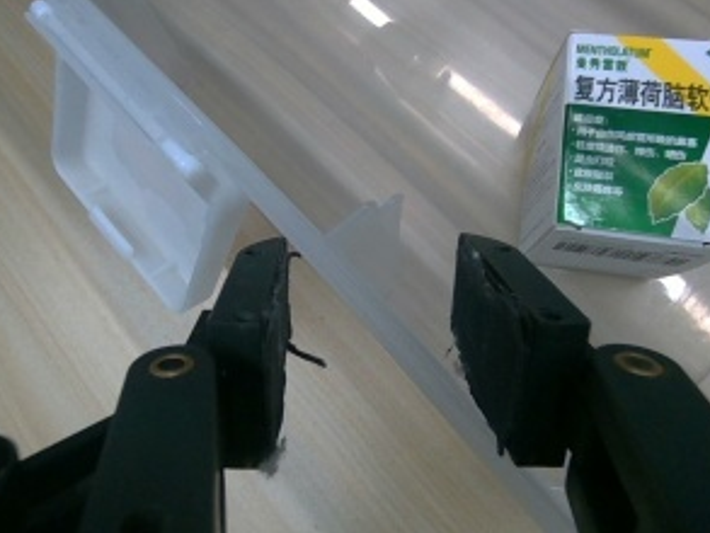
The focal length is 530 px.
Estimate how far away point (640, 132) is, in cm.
14.5
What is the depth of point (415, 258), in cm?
19.4
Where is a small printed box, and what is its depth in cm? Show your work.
Pixel: (628, 134)
Endpoints: (628, 37), (628, 272)
Span in the image = 272 − 37 = 235 px
Real span ≈ 7.0 cm
Distance from the camera = focal length × real span ÷ span in the image = 530 × 7.0 ÷ 235 = 15.8 cm
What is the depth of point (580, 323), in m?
0.073
